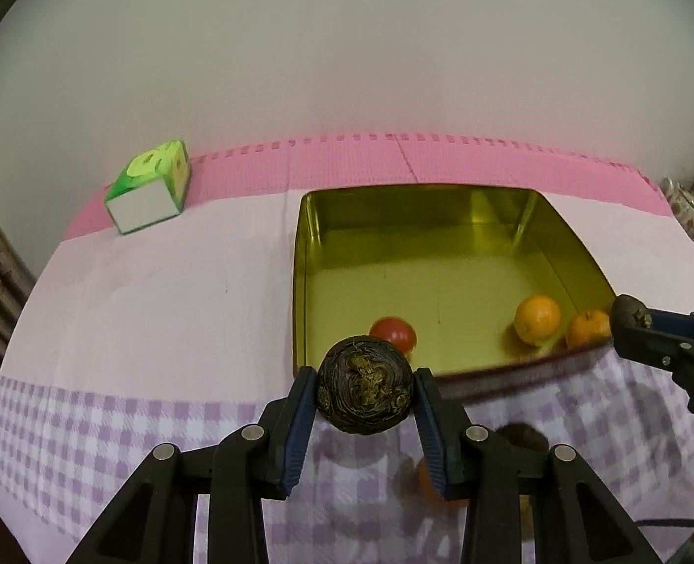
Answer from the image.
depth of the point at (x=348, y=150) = 412 mm
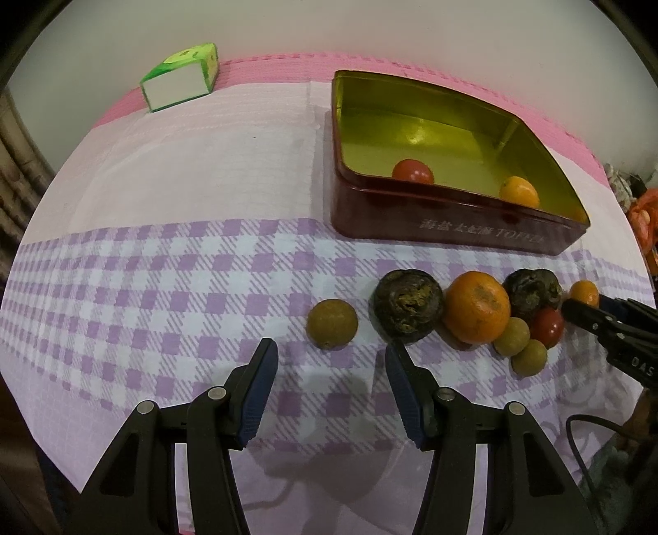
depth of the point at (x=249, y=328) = 132 mm
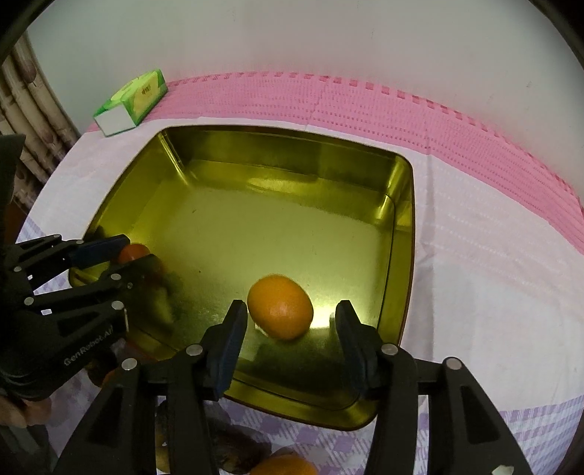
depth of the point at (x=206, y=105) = 294 mm
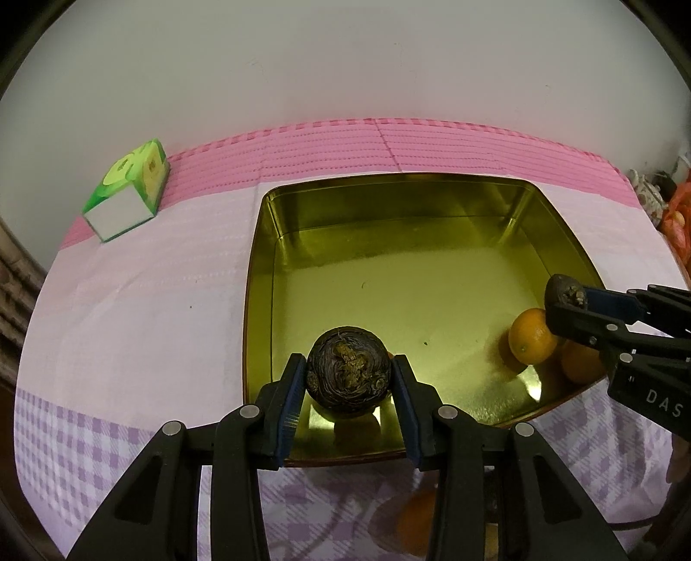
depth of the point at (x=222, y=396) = 148 mm
